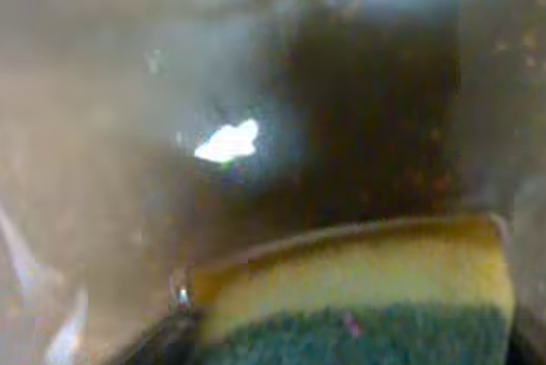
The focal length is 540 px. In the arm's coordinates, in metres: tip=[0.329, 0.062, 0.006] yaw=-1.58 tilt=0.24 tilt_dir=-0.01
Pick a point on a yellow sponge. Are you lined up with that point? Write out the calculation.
Yellow sponge: pixel (355, 285)
Spot straight below the gripper: (348, 333)
Gap right in the image ≈ 0.001 m
Gap up in the image ≈ 0.015 m
Image right, in the arm's axes = (cos(yaw), sin(yaw)) = (cos(-1.58), sin(-1.58)) = (-0.009, -1.000)
Image up, in the arm's axes = (-sin(yaw), cos(yaw)) = (1.000, -0.009)
Move = gap right × image right + gap up × image up = 0.001 × (-0.009, -1.000) + 0.015 × (1.000, -0.009) = (0.015, -0.001) m
Goal = tip + move = (0.329, 0.062) + (0.015, -0.001) = (0.344, 0.061) m
Length of the move = √(0.015² + (-0.001)²) = 0.015 m
Lined up (within 0.02 m)? 0.015 < 0.02, so yes
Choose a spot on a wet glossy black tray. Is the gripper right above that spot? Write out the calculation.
Wet glossy black tray: pixel (72, 87)
Spot straight below the gripper: (348, 333)
Gap right in the image ≈ -0.051 m
Gap up in the image ≈ 0.042 m
Image right, in the arm's axes = (cos(yaw), sin(yaw)) = (cos(-1.58), sin(-1.58)) = (-0.009, -1.000)
Image up, in the arm's axes = (-sin(yaw), cos(yaw)) = (1.000, -0.009)
Move = gap right × image right + gap up × image up = -0.051 × (-0.009, -1.000) + 0.042 × (1.000, -0.009) = (0.042, 0.051) m
Goal = tip + move = (0.329, 0.062) + (0.042, 0.051) = (0.371, 0.113) m
Length of the move = √(0.042² + 0.051²) = 0.066 m
Lined up (within 0.02 m)? 0.066 ≥ 0.02, so no
